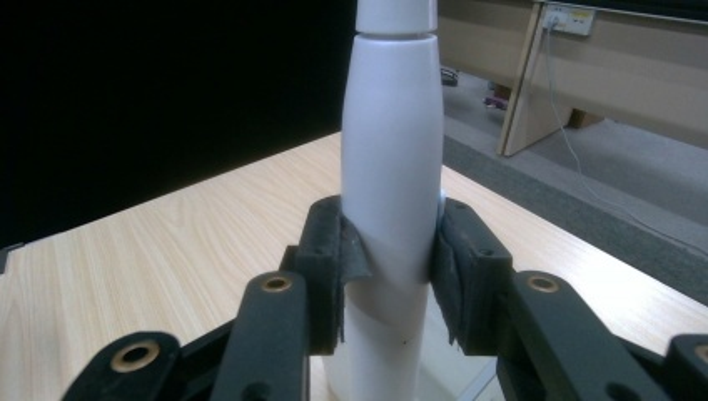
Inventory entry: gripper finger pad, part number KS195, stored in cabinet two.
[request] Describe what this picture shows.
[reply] A black two-fingered gripper is closed around a tall, smooth white object above a light wooden table, with a dark area on the left and a grey floor on the right.
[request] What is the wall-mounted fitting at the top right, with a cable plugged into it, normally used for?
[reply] Supplying electrical power
[request] I'd like the distance from the camera to the spot at pixel (x=596, y=99). Answer in millimeters. Number only.
[reply] 1439
[request] Is the point seen at (x=391, y=182) nearer than 46 mm to the camera or not?
[reply] No.
[request] What is the true 3D distance from the spot at pixel (x=596, y=99) to the point seen at (x=391, y=182) (millimeters)? Number only.
[reply] 1712
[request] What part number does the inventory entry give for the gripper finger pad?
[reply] The part number given is KS195.
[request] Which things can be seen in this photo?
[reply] A smooth white cylindrical object, black gripper fingers, a light wood-grain tabletop, a socket with a cable, and a grey floor are in view.
